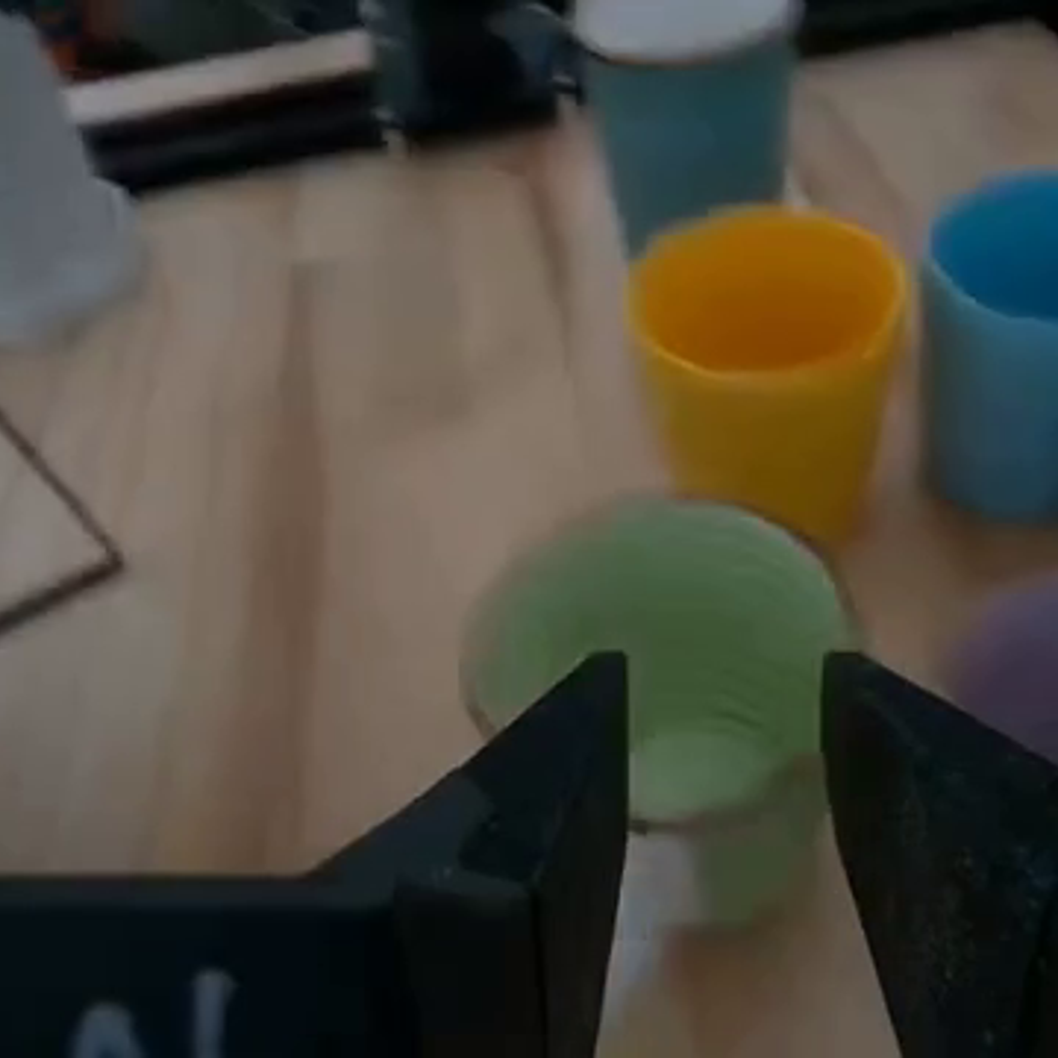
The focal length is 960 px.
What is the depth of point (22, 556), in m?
0.394
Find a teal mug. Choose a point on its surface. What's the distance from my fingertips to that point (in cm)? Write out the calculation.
Where the fingertips would meet: at (741, 705), depth ≈ 11.0 cm
Teal mug: at (689, 63), depth ≈ 37.0 cm
Forward = object depth - fingertip depth = 37.0 - 11.0 = 26.0 cm
Right of the fingertips ≈ 0.4 cm
Down from the fingertips ≈ -20.5 cm
Total distance = √(forward² + right² + down²) = √(26.0² + 0.4² + (-20.5)²) = 33.1 cm
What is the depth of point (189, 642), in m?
0.356
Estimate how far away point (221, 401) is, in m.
0.448
